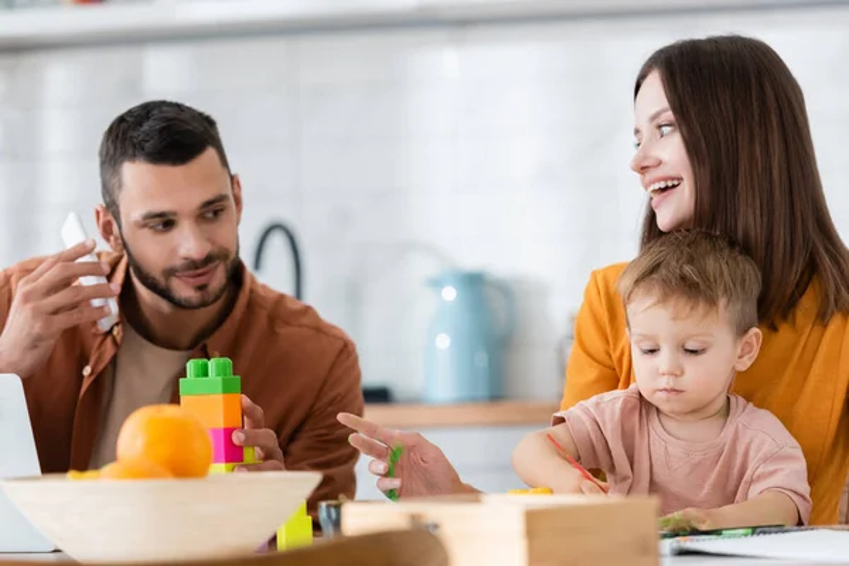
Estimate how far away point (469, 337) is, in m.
3.383
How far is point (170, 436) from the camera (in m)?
1.349
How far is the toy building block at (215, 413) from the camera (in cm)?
156.5
